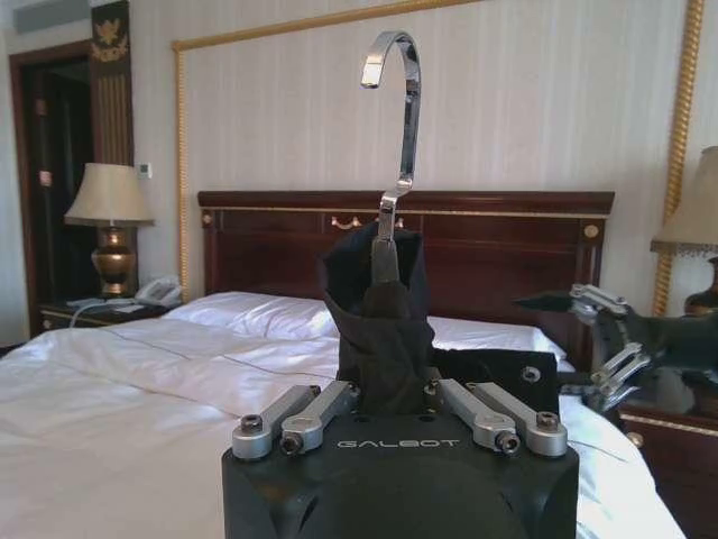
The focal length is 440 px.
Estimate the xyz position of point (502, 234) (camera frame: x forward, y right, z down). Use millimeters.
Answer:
(1783, 568, -164)

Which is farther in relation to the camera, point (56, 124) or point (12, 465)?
point (56, 124)

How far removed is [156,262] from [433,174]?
1756 mm

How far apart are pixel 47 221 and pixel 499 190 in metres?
3.215

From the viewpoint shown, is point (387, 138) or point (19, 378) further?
point (387, 138)

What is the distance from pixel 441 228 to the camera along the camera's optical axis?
1.882 m

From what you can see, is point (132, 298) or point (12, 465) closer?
point (12, 465)

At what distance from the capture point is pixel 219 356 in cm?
128.0

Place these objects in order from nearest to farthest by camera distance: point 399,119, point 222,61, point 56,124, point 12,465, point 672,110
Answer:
point 12,465 < point 672,110 < point 399,119 < point 222,61 < point 56,124

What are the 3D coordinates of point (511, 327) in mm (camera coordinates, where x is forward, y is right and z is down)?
(1724, 585, 205)

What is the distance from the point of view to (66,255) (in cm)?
334.1

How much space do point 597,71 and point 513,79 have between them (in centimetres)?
29.9

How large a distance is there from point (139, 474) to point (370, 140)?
162.6cm

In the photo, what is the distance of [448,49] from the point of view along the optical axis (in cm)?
183.9

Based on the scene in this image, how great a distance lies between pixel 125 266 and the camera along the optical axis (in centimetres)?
247.1

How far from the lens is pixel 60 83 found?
10.496ft

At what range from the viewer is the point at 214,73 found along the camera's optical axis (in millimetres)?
2338

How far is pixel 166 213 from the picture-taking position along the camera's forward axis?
8.478ft

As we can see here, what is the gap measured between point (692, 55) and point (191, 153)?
7.532 ft

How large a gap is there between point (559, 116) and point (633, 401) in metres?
1.073

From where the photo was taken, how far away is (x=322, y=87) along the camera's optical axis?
209.0 centimetres

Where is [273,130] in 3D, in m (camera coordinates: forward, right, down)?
(2.225, -0.444, -0.726)

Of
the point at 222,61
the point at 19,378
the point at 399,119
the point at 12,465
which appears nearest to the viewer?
the point at 12,465
